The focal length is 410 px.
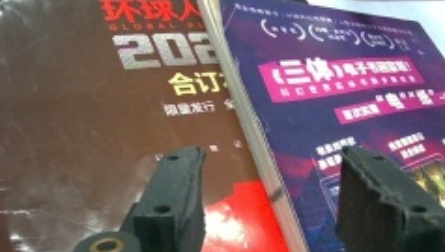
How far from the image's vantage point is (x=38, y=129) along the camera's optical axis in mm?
161

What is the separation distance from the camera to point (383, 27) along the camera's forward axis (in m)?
0.284

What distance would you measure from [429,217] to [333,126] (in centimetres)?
13.8

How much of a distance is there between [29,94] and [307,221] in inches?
4.93

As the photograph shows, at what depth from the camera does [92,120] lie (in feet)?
0.562

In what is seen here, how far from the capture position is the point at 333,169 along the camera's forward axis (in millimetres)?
188

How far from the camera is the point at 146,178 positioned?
16.3 centimetres

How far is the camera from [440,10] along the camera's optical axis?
359 millimetres

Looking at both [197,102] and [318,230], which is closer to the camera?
[318,230]

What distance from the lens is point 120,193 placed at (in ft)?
0.512

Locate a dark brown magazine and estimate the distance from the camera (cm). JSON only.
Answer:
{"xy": [58, 112], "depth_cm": 16.8}

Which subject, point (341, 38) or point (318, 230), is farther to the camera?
point (341, 38)

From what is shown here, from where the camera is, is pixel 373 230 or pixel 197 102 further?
pixel 197 102

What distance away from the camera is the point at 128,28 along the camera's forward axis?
21.1cm

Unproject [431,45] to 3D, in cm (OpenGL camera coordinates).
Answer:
(15.4, 5.9, -29.5)

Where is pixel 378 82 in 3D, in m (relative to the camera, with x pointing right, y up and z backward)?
(0.094, 0.026, -0.242)
